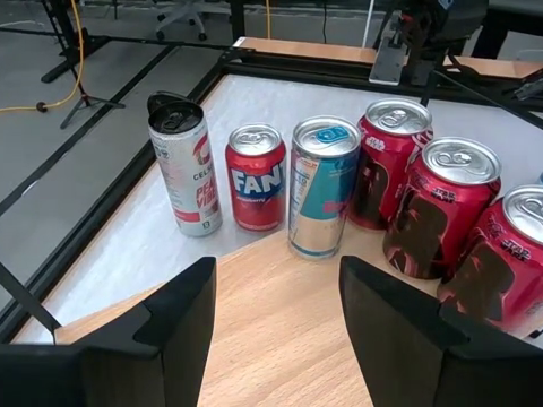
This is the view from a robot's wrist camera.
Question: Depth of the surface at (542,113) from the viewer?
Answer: ~61.0 centimetres

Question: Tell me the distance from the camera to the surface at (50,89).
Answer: ~237.6 centimetres

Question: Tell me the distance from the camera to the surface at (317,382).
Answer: ~28.0 centimetres

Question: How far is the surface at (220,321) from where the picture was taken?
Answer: ~31.6 centimetres

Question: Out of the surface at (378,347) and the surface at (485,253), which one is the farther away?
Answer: the surface at (485,253)

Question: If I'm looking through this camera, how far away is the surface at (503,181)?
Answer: ~50.8 centimetres

